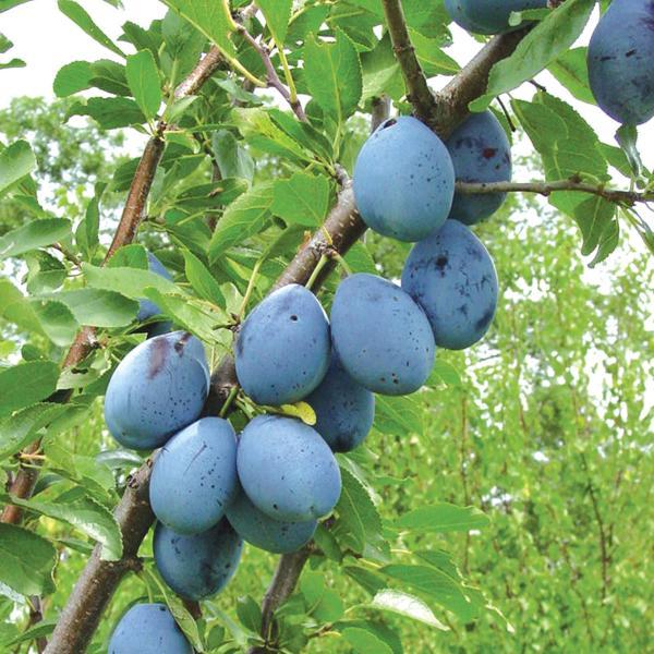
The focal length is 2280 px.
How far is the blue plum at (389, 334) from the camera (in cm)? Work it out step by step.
Opposite edges: (380, 276), (380, 394)
True span ≈ 4.3 cm
Span in the image = 394 - 276 = 118 px
Distance = focal length × true span / span in the image = 2280 × 4.3 / 118 = 83.1 cm
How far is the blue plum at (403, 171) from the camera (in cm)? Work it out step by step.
Opposite edges: (403, 116), (403, 241)
True span ≈ 4.6 cm
Span in the image = 241 - 116 = 125 px
Distance = focal length × true span / span in the image = 2280 × 4.6 / 125 = 83.9 cm
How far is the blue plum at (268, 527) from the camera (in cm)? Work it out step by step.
Opposite edges: (227, 509), (308, 542)
True span ≈ 3.3 cm
Span in the image = √((308 - 227)² + (542 - 509)²) = 87 px
Distance = focal length × true span / span in the image = 2280 × 3.3 / 87 = 86.5 cm
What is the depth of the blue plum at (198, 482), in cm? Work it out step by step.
Opposite edges: (200, 418), (200, 533)
True span ≈ 4.2 cm
Span in the image = 533 - 418 = 115 px
Distance = focal length × true span / span in the image = 2280 × 4.2 / 115 = 83.3 cm
